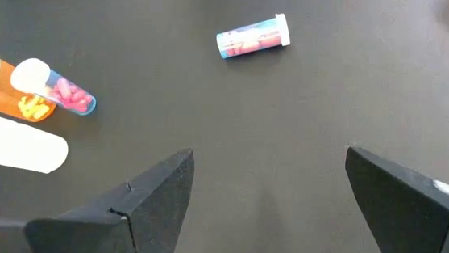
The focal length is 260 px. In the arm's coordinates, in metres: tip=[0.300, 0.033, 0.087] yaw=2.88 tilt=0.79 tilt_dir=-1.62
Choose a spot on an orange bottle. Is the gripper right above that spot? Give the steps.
Orange bottle: pixel (17, 103)
Where the gripper would land: (292, 192)
Gap right in the picture ≈ -0.241 m
Gap up in the picture ≈ 0.078 m
Picture right, in the arm's axes = (cos(yaw), sin(yaw)) = (cos(2.88), sin(2.88)) = (-0.966, 0.259)
Picture up, in the arm's axes = (-sin(yaw), cos(yaw)) = (-0.259, -0.966)
Move = gap right × picture right + gap up × picture up = -0.241 × (-0.966, 0.259) + 0.078 × (-0.259, -0.966) = (0.213, -0.138) m
Goal = tip + move = (0.300, 0.033) + (0.213, -0.138) = (0.513, -0.105) m
Distance to move = √(0.213² + (-0.138)²) = 0.254 m
Lined up (within 0.02 m)? 0.254 ≥ 0.02, so no
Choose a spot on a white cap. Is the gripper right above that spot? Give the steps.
White cap: pixel (31, 73)
Where the gripper would land: (292, 192)
Gap right in the picture ≈ -0.189 m
Gap up in the picture ≈ 0.084 m
Picture right, in the arm's axes = (cos(yaw), sin(yaw)) = (cos(2.88), sin(2.88)) = (-0.966, 0.259)
Picture up, in the arm's axes = (-sin(yaw), cos(yaw)) = (-0.259, -0.966)
Move = gap right × picture right + gap up × picture up = -0.189 × (-0.966, 0.259) + 0.084 × (-0.259, -0.966) = (0.161, -0.130) m
Goal = tip + move = (0.300, 0.033) + (0.161, -0.130) = (0.461, -0.097) m
Distance to move = √(0.161² + (-0.130)²) = 0.207 m
Lined up (within 0.02 m)? 0.207 ≥ 0.02, so no
